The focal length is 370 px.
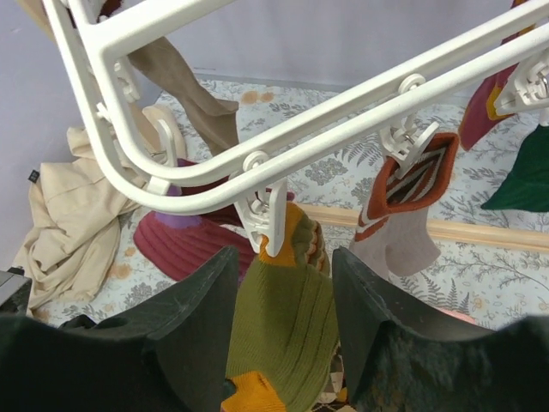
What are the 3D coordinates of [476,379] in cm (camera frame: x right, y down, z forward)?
(2.3, 2.0, 4.1)

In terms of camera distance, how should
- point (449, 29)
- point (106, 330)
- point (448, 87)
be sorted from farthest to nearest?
1. point (449, 29)
2. point (448, 87)
3. point (106, 330)

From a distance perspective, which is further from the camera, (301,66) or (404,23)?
(301,66)

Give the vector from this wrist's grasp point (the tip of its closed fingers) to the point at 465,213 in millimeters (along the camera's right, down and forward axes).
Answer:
(291, -9, 412)

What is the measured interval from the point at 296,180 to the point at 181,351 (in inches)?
24.05

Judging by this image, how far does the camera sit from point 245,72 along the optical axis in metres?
0.836

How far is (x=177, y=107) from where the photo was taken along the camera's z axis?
854 millimetres

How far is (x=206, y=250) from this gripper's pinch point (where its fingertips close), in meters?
0.100

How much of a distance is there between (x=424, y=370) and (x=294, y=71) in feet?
2.585

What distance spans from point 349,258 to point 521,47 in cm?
9.6

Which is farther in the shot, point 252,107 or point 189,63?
point 189,63

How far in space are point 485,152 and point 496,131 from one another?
0.046 metres

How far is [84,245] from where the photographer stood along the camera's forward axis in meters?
0.676

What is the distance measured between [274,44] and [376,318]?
2.428ft

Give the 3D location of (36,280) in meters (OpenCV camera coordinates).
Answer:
(-0.413, 0.129, 0.651)

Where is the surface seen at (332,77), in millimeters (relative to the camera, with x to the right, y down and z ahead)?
(118, -260, 750)

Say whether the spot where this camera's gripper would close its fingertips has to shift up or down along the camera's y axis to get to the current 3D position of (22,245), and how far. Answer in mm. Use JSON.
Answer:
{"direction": "down", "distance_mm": 52}

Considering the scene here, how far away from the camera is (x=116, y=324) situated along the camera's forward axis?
0.242 feet

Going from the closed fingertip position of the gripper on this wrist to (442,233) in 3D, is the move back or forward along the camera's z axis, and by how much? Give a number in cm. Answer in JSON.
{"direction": "forward", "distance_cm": 39.6}

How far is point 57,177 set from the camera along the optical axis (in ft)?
2.289

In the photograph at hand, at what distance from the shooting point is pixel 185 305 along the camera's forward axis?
8.6 centimetres

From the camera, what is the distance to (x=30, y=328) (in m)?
0.035

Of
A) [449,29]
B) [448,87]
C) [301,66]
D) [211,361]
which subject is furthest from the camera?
[301,66]

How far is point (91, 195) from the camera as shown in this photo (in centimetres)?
70.1

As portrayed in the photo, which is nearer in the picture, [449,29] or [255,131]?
[449,29]

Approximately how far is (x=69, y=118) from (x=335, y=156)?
536 mm

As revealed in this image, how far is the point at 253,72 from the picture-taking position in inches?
32.59
